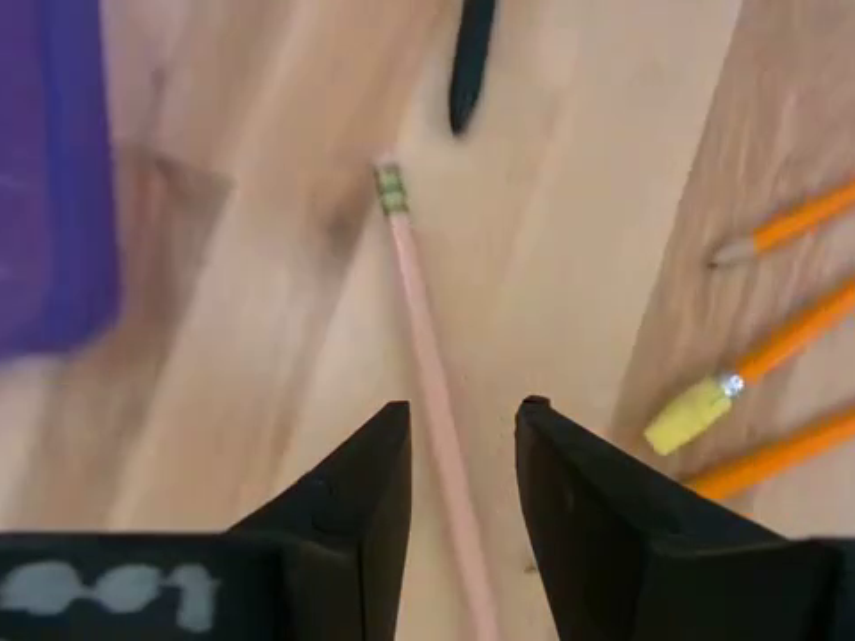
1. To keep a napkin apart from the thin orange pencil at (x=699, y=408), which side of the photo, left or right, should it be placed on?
left
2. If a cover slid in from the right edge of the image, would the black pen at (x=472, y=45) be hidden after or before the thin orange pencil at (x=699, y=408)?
after
